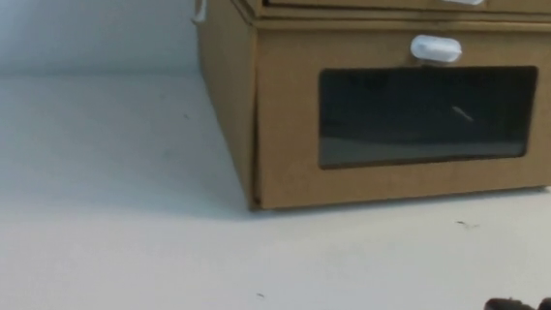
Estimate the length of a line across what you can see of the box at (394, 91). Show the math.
Physical size ~ 12.7 cm
Edges: (382, 198), (403, 20)
Size in the image = sqrt((403 - 382)**2 + (198 - 20)**2) = 179 px
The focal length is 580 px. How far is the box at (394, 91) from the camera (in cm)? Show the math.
Depth = focal length * physical size / size in the image = 580 * 12.7 / 179 = 41.2 cm
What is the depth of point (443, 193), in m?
0.447
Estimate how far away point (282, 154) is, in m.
0.399
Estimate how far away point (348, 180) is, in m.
0.419
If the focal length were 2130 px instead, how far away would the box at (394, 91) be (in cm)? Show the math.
Depth = focal length * physical size / size in the image = 2130 * 12.7 / 179 = 151.1 cm
